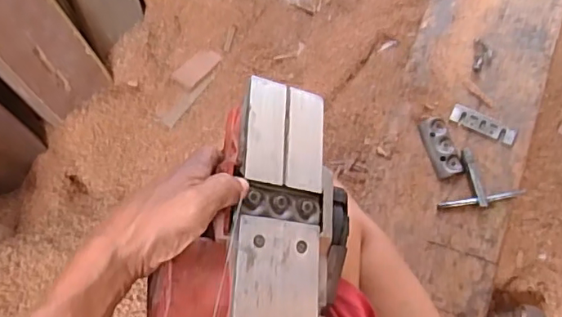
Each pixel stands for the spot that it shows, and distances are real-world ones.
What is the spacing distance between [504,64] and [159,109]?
21.91 inches

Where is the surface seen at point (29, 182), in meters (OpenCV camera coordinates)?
(-0.420, 0.040, 0.901)

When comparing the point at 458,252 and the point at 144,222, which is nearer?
the point at 144,222

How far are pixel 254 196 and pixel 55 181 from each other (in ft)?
1.86

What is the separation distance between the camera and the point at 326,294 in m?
0.46

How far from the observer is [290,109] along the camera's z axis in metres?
0.47

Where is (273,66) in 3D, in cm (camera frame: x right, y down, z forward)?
(-1.4, -17.0, 99.6)

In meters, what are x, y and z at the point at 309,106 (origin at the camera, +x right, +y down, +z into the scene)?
(0.025, -0.046, 0.481)

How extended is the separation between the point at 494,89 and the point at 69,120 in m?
0.66

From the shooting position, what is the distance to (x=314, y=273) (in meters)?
0.45

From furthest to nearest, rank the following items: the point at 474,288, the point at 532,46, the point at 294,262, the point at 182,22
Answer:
the point at 182,22 → the point at 532,46 → the point at 474,288 → the point at 294,262

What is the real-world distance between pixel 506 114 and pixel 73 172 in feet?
2.21

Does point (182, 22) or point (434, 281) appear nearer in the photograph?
point (434, 281)

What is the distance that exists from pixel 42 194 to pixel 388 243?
0.58 metres

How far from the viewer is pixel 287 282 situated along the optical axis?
42.9cm

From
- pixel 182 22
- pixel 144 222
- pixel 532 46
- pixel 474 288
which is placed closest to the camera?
pixel 144 222

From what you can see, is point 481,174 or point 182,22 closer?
point 481,174

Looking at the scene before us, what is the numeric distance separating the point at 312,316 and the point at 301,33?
70.9 cm

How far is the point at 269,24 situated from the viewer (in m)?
1.03

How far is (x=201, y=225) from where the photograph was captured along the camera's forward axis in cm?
38.4

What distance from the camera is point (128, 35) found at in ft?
3.17

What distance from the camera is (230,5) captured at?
100.7cm

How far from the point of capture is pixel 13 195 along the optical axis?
89.4 centimetres
